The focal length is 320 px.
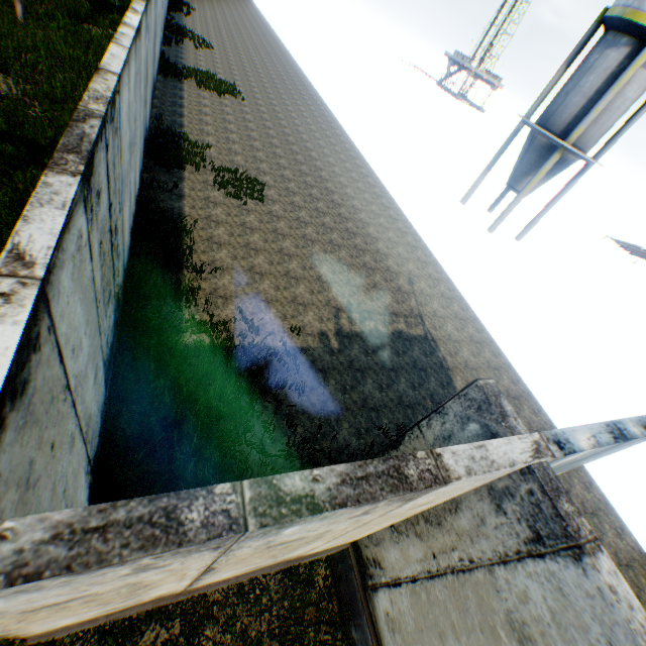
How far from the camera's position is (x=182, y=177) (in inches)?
396

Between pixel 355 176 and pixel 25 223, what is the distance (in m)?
16.2

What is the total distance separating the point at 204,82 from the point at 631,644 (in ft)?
68.5

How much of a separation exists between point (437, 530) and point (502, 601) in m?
0.68

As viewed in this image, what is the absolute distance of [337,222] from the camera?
12203 millimetres

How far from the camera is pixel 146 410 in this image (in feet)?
16.0

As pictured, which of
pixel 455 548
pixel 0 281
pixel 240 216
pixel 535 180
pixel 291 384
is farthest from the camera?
pixel 535 180

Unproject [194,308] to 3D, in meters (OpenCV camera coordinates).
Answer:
(-2.76, -0.31, 6.93)

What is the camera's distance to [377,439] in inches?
259

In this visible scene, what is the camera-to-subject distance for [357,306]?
30.4 feet

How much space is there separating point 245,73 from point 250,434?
23991 millimetres

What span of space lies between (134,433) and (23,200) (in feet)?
16.9

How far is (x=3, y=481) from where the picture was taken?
149cm

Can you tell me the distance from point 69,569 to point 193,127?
1493 centimetres

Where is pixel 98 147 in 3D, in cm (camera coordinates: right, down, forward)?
(-212, -165, 305)

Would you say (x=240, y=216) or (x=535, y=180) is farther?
(x=535, y=180)

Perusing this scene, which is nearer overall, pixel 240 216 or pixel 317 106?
pixel 240 216

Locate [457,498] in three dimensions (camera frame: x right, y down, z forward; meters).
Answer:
(1.21, 1.58, 2.91)

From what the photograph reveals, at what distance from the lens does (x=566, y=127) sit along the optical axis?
1590 cm

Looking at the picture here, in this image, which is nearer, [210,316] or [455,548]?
[455,548]

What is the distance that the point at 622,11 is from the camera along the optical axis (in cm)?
1356

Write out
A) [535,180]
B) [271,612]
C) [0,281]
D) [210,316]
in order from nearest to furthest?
[0,281] → [271,612] → [210,316] → [535,180]

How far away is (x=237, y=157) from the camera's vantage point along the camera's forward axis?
12453 mm
